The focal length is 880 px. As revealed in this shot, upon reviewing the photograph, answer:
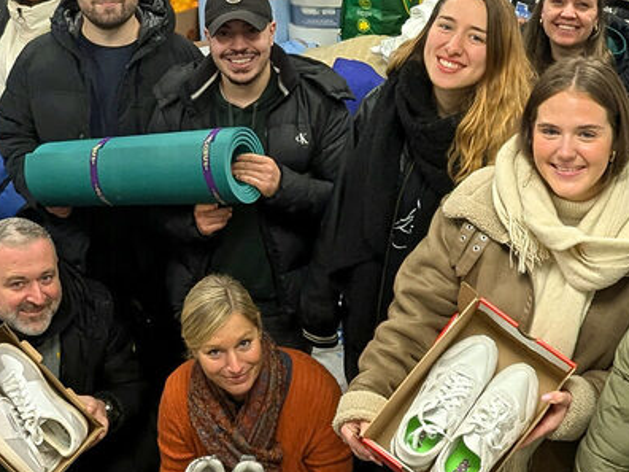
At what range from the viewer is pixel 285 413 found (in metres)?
1.98

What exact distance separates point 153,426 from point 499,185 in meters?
1.21

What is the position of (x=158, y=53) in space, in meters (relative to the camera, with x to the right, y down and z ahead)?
(-0.44, -0.51, 2.53)

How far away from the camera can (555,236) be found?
155cm

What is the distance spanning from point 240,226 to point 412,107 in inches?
22.9

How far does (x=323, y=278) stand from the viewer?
2.21m

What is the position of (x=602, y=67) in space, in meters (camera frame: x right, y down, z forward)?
(0.52, -0.30, 1.62)

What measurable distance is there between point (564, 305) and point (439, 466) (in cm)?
37

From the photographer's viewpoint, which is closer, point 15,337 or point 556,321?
point 556,321

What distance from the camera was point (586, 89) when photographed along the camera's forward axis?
1.56 meters

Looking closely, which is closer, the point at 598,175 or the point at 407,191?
the point at 598,175

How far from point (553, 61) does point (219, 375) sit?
3.87 ft

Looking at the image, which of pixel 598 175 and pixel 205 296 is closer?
pixel 598 175

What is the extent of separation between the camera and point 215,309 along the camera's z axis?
1883mm

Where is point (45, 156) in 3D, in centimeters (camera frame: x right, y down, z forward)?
(-67, -19, 223)

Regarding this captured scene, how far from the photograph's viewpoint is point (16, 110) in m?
2.48

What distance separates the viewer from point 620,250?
154 cm

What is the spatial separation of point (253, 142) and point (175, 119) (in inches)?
10.3

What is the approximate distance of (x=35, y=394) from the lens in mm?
1916

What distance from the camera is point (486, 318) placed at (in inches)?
62.0

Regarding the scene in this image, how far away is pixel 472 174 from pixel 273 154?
2.09ft
